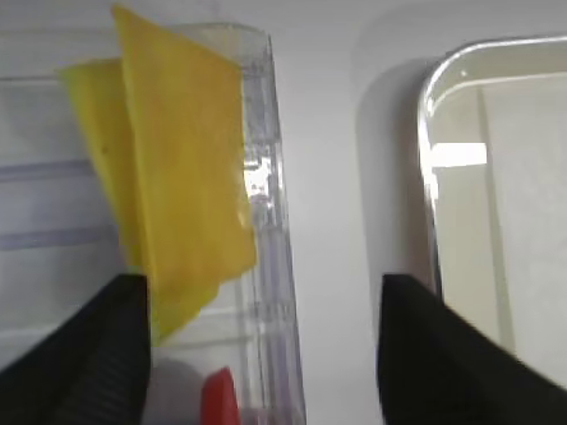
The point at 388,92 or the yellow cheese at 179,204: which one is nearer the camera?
Going with the yellow cheese at 179,204.
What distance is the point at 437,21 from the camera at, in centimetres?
Close to 26.5 centimetres.
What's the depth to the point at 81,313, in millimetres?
Maybe 99 millimetres.
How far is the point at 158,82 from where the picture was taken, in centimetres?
18.9 centimetres.
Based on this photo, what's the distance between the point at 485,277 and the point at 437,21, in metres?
About 0.110 metres apart.
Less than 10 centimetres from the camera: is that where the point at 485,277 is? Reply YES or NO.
NO
